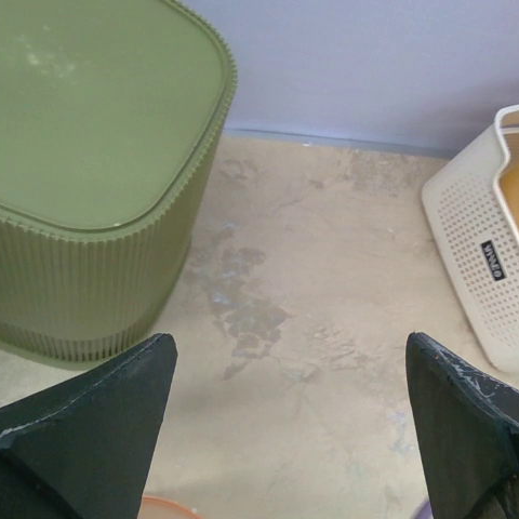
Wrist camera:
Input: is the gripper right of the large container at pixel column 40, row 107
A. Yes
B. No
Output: A.
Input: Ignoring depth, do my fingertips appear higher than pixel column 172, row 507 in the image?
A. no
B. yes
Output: B.
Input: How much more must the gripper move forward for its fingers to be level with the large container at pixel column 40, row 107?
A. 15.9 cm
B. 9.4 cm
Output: A.
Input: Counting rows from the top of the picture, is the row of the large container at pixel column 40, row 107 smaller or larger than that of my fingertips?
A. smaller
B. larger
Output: A.
